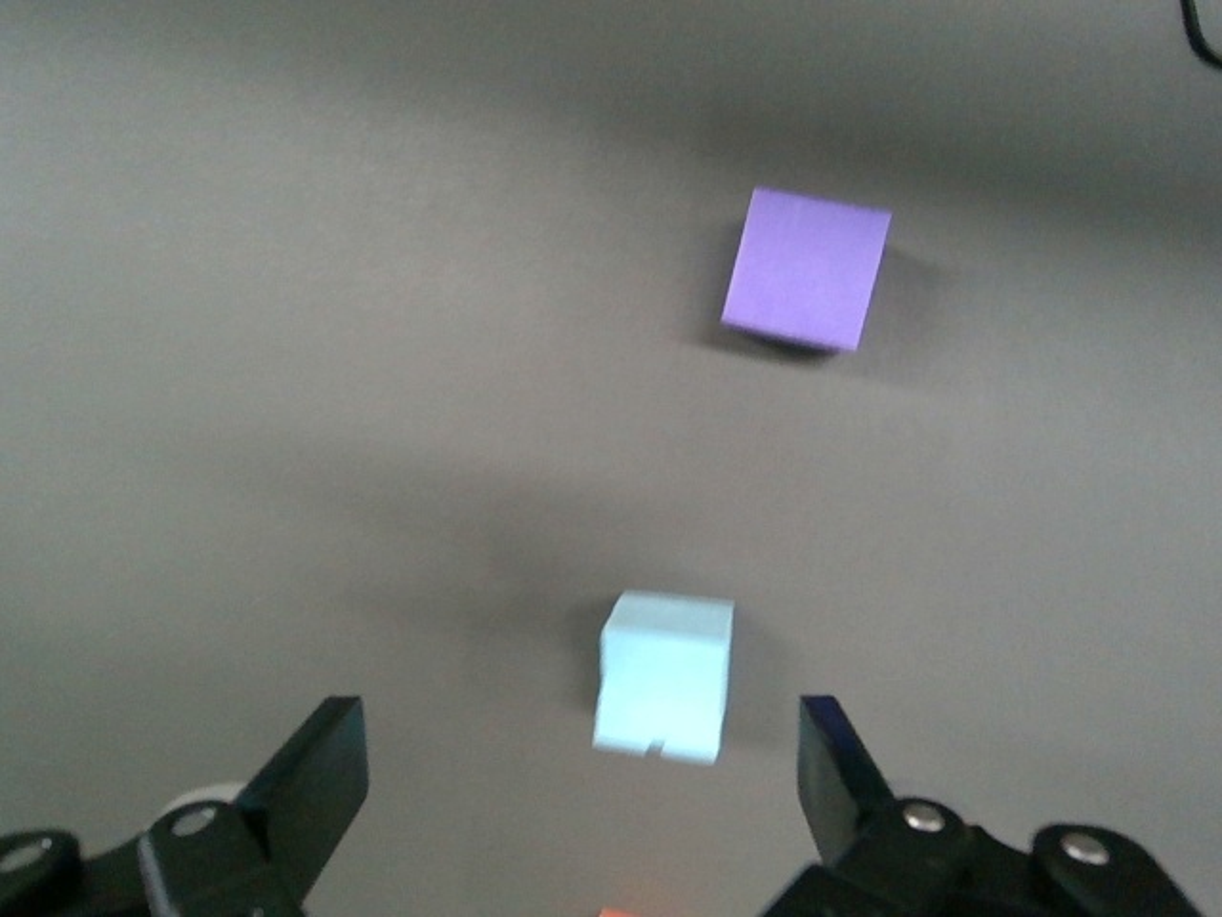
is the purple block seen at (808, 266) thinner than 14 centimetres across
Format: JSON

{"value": true}

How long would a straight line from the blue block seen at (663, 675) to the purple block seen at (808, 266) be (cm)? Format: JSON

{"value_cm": 20.1}

